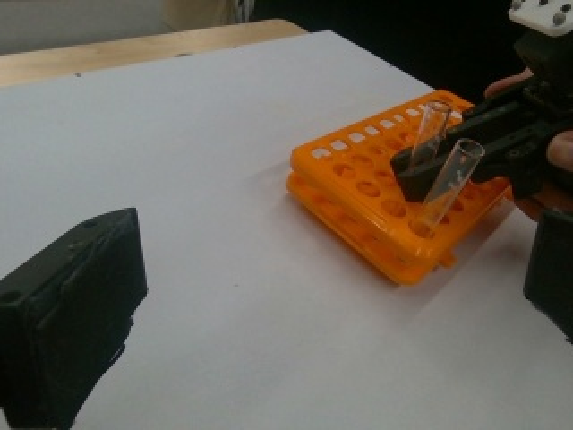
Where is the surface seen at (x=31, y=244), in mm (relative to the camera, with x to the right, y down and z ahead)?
(-158, 18, 242)

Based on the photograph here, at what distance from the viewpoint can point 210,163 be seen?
33.1 centimetres

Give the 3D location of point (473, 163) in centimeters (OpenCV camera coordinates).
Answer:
(10.1, -2.8, 20.8)

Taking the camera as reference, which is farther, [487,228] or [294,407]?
[487,228]

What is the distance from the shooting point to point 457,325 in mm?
263

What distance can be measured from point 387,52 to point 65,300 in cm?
127.3

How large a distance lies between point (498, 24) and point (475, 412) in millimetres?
972

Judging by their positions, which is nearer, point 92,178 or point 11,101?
point 92,178

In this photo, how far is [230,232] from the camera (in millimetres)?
282

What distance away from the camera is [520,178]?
0.239m

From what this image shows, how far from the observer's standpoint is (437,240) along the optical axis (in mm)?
247

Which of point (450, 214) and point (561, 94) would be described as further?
point (450, 214)

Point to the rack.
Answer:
(362, 180)

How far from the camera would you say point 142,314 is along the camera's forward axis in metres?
0.225

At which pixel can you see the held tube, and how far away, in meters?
(432, 129), 0.240 meters

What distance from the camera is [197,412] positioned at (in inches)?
7.63

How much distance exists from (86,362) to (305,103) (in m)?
0.402

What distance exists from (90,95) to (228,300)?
0.254 m

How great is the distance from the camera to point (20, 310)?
55 mm
